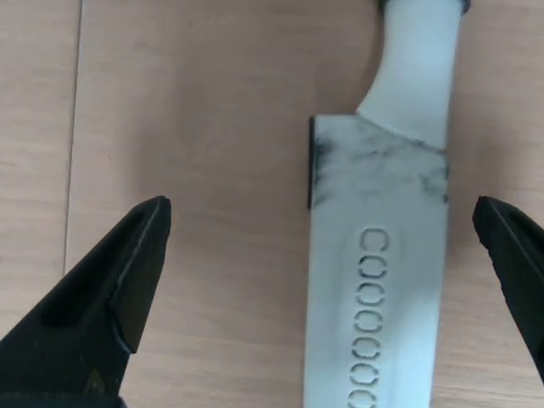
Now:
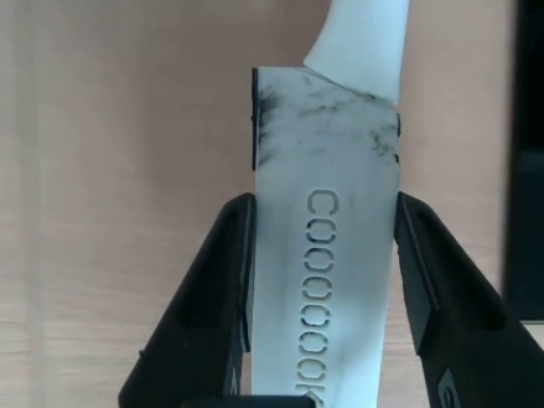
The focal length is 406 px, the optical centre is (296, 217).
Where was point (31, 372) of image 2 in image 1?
hidden
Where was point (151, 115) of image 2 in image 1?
[196, 89]
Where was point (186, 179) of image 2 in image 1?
[229, 166]
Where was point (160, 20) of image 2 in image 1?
out of view
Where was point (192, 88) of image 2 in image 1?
[246, 60]
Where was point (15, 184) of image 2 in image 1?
[40, 157]
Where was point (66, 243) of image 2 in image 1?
[88, 229]
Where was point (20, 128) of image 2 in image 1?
[51, 95]
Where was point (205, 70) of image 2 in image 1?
[262, 39]
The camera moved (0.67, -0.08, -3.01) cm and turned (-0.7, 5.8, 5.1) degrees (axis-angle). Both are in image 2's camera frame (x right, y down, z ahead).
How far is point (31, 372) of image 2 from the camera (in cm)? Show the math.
Match in image 1: hidden, so can't triangulate
Depth by eye ≈ 17.0 cm
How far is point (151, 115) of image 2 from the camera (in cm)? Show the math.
Match in image 1: (196, 89)
Lens distortion: small
Corrected for the turn = (196, 89) rotated by (0.7, -5.8, -5.1) degrees = (139, 91)
Parallax in y = 91 − 115 = -24 px
Pixels from centre = 91 − 217 = -126 px
Depth = (focal length × move down − pixels from centre × move ahead) ÷ parallax = (406 × (-0.08) − (-126) × (-3.01)) ÷ (-24) = (-32.48 − 379.26) ÷ (-24) = -411.74 ÷ (-24) = 17.2 cm
